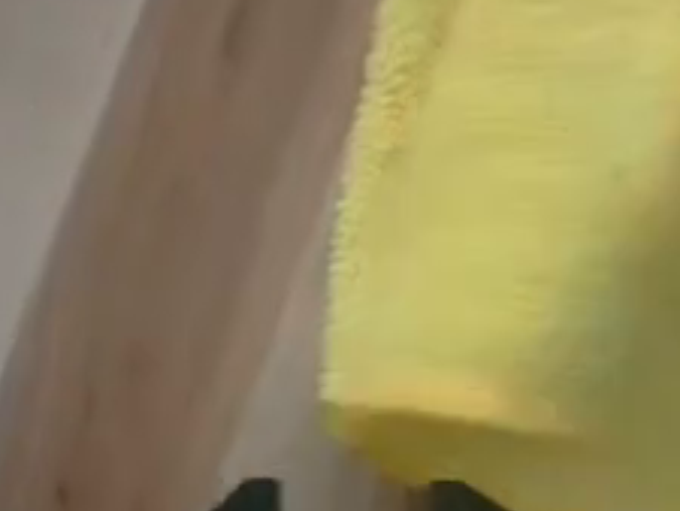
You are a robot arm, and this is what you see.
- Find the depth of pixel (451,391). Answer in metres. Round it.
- The camera sees pixel (451,391) at a depth of 0.13 metres.
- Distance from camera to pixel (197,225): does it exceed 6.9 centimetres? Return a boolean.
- True
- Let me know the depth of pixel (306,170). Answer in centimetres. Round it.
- From the viewpoint of this photo, pixel (306,170) is 17 centimetres away.
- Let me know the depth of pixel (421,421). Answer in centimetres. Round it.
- Relative to the camera, pixel (421,421) sits at a depth of 13 centimetres.
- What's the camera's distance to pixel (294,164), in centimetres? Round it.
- Relative to the camera, pixel (294,164) sits at a depth of 17 centimetres.
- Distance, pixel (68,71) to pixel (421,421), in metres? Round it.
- Measured in 3D, the distance from pixel (68,71) to pixel (421,421) is 0.09 metres.
